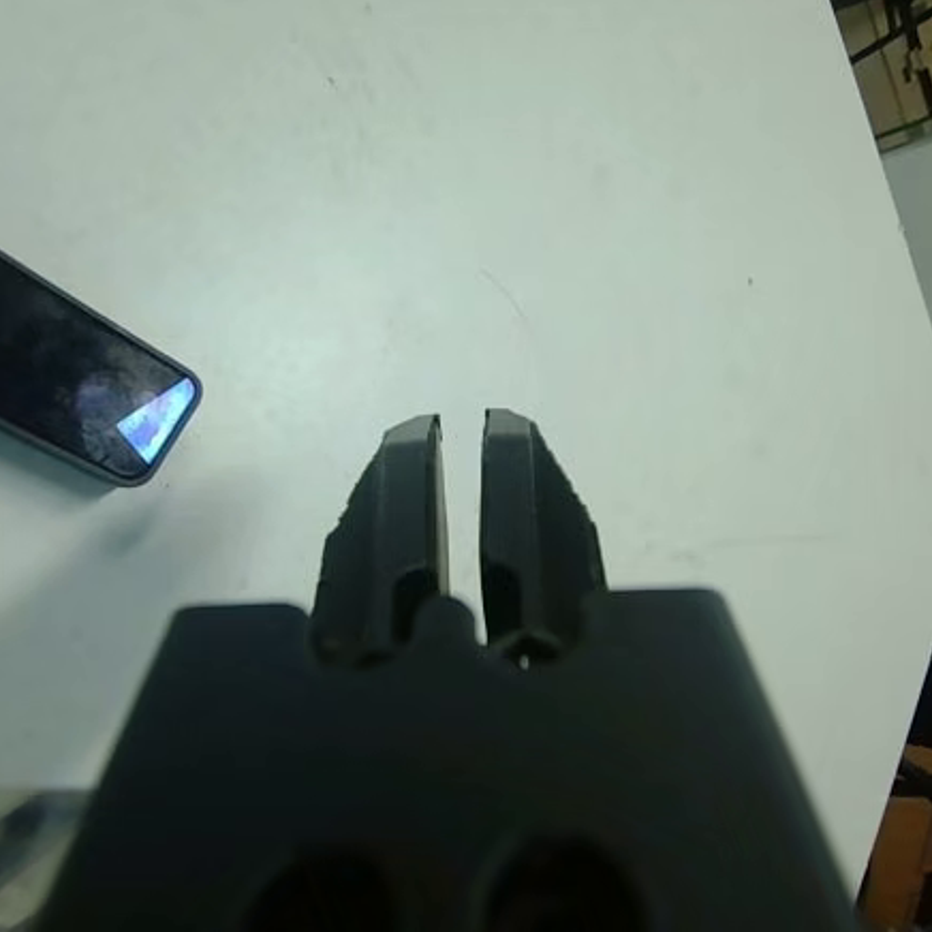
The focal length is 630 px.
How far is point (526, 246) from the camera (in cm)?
22.1
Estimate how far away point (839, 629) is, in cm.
36.2
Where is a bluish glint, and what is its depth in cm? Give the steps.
Pixel: (148, 428)
Edges: (130, 445), (193, 390)
Size in pixels = sqrt((193 - 130)^2 + (445 - 390)^2) = 84 px
True size ≈ 1.7 cm
Depth = focal length * true size / size in pixels = 630 * 1.7 / 84 = 12.8 cm
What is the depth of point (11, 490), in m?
0.126
